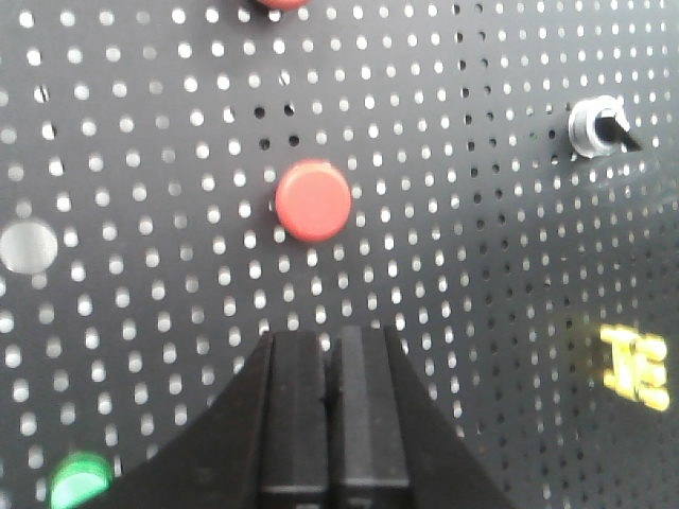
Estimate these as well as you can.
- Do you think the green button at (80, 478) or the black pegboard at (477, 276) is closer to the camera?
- For the green button at (80, 478) versus the black pegboard at (477, 276), closer to the camera is the green button.
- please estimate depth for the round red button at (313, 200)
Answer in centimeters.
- The round red button at (313, 200) lies at roughly 25.6 cm from the camera.
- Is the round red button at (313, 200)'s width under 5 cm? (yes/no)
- yes
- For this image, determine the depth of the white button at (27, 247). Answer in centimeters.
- Looking through the camera, the white button at (27, 247) is about 22.9 cm away.
